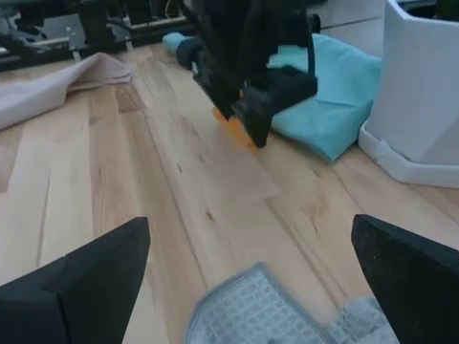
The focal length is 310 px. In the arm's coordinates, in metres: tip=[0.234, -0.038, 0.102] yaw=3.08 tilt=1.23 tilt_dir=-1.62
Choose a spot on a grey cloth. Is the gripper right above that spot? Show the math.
Grey cloth: pixel (247, 311)
Where the gripper would land: below the image
Offset right in the image ≈ 0.002 m
Offset up in the image ≈ 0.022 m
Image right, in the arm's axes = (cos(yaw), sin(yaw)) = (cos(3.08), sin(3.08)) = (-0.998, 0.062)
Image up, in the arm's axes = (-sin(yaw), cos(yaw)) = (-0.062, -0.998)
Move = offset right × image right + offset up × image up = 0.002 × (-0.998, 0.062) + 0.022 × (-0.062, -0.998) = (-0.003, -0.022) m
New position = tip + move = (0.234, -0.038) + (-0.003, -0.022) = (0.231, -0.060) m
Length of the move = √((-0.003)² + (-0.022)²) = 0.022 m
Lined up (within 0.02 m)? 0.022 ≥ 0.02, so no
